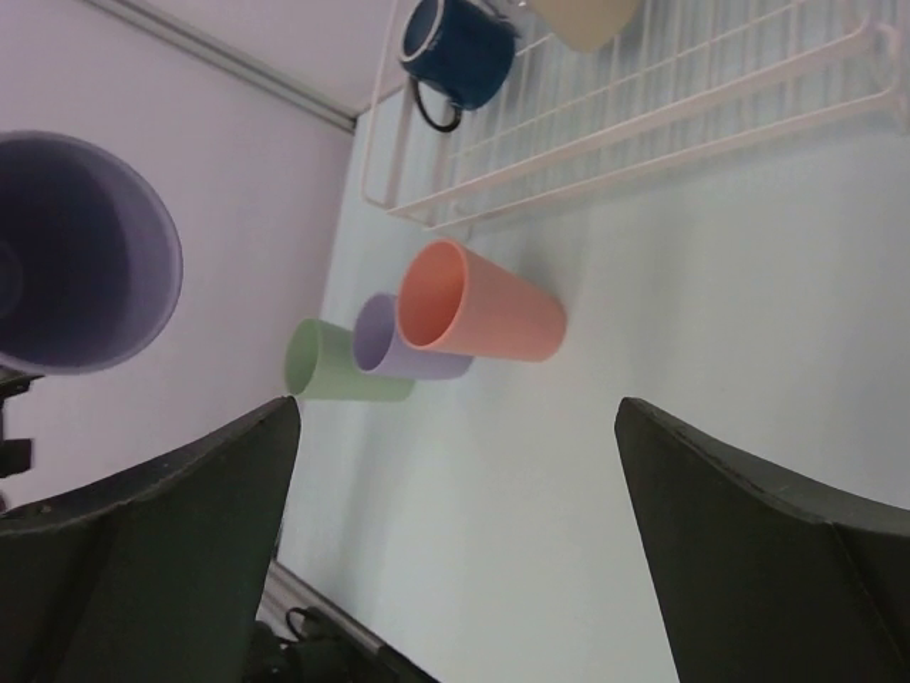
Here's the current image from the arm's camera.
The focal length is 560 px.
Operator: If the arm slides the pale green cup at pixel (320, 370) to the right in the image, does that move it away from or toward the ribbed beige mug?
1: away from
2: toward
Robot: 2
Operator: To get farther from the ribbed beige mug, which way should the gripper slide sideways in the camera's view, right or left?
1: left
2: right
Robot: 1
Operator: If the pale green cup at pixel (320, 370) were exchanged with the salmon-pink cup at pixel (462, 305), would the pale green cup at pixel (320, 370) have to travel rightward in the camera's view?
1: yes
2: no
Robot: 1
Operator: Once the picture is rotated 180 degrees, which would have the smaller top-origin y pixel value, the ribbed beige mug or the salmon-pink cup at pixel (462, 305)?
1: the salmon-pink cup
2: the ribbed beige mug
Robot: 1
